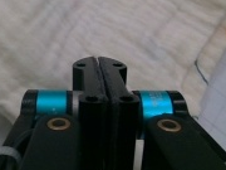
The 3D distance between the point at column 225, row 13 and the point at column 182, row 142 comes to 0.15 metres.
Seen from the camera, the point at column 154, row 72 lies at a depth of 0.15 metres.
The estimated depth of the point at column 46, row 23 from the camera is 0.14 metres.
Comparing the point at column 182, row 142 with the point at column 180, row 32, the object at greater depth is the point at column 180, row 32.
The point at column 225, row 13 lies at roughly 0.19 metres from the camera.
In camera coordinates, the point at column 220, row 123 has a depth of 0.15 metres.
